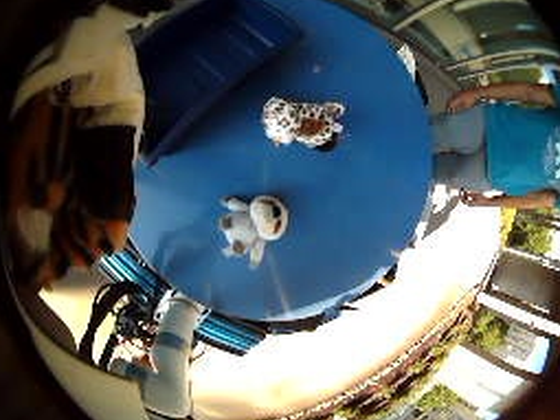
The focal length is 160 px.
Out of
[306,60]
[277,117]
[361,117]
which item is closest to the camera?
[277,117]

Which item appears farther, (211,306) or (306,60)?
(211,306)

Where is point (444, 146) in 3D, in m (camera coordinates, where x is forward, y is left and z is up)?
(0.515, -0.780, 0.285)

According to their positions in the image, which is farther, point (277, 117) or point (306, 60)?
point (306, 60)

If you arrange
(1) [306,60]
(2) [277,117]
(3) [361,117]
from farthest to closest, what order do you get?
1. (3) [361,117]
2. (1) [306,60]
3. (2) [277,117]

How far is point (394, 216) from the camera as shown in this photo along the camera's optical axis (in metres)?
0.478

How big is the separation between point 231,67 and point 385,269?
0.777m

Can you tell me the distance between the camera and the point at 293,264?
1.393ft

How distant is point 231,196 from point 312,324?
905mm

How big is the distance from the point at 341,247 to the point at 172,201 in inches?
17.41

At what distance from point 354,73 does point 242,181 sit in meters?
0.438

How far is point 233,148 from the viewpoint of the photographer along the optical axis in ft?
1.101

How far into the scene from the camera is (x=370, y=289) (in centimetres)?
119.0

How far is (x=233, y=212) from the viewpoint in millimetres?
341

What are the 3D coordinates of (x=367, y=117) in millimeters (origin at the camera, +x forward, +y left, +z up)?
(386, -248, 260)

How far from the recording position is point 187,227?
0.349 metres

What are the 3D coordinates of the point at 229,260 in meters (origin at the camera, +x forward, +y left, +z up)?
(0.385, 0.120, -0.120)

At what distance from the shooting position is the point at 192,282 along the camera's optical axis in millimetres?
376

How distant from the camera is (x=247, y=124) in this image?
0.330 metres

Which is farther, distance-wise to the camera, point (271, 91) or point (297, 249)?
point (297, 249)

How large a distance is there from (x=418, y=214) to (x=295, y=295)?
1.773ft

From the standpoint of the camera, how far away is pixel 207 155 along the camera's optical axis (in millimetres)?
327

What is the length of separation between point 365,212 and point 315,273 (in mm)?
227
